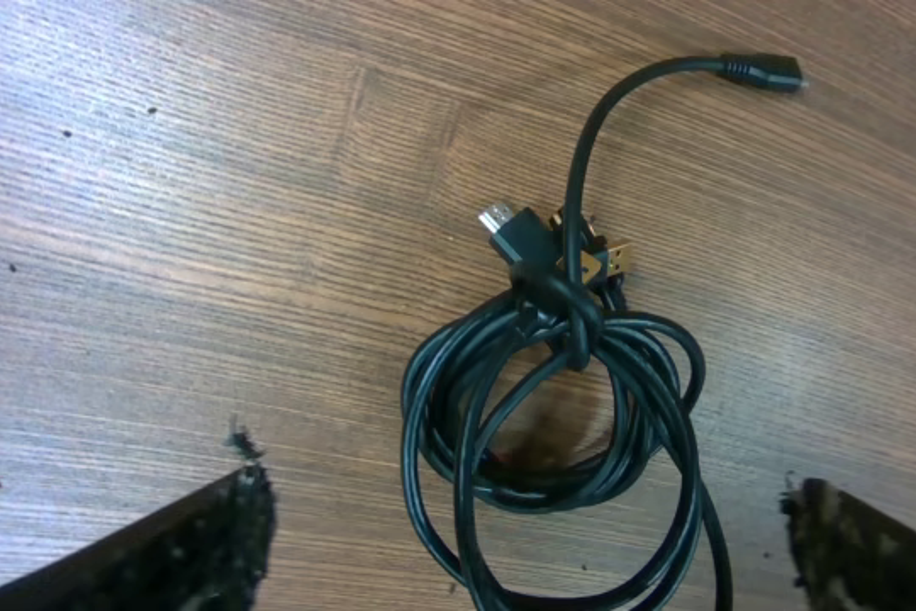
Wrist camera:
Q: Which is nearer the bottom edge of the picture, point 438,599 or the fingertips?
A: point 438,599
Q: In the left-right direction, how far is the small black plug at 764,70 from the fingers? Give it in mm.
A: right: 95
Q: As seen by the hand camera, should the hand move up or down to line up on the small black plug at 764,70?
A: up
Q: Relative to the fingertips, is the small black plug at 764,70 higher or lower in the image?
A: higher
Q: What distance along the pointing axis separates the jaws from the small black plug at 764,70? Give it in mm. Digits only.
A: 181
